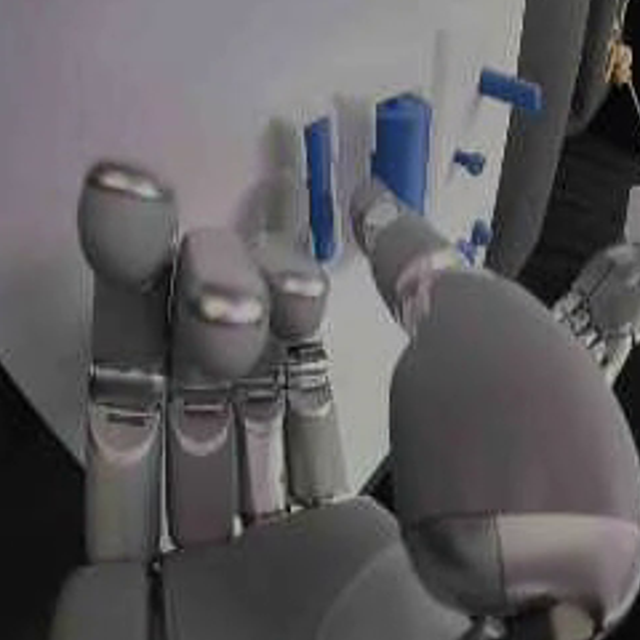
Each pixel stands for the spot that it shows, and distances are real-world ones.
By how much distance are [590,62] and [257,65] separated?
4.816 ft

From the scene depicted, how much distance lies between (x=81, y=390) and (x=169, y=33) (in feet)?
0.32

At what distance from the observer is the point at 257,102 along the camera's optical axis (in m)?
0.12

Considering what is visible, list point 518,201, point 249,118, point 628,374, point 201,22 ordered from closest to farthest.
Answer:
point 201,22
point 249,118
point 518,201
point 628,374

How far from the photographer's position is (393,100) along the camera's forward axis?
0.14 meters

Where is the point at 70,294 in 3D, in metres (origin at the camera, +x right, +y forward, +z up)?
(-0.077, 0.096, 0.005)

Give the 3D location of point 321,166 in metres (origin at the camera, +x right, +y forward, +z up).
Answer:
(0.000, 0.128, 0.046)

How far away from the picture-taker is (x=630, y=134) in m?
1.86

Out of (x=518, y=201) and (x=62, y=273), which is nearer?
(x=62, y=273)

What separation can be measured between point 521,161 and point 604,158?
7.682 feet

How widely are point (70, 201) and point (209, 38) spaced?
0.06 meters

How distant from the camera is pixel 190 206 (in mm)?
115

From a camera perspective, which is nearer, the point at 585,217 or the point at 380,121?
the point at 380,121

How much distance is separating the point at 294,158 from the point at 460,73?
0.441 feet

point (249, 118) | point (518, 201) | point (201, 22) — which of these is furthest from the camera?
point (518, 201)

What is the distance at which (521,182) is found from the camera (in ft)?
1.36

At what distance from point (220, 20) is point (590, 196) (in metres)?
2.12

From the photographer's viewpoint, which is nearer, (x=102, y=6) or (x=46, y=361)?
(x=102, y=6)

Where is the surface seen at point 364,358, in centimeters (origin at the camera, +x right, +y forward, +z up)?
(3.1, 25.0, -2.2)

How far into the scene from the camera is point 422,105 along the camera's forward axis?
138mm

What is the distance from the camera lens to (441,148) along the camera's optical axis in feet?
0.68

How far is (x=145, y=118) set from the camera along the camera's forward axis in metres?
0.09

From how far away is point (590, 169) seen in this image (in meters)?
1.74
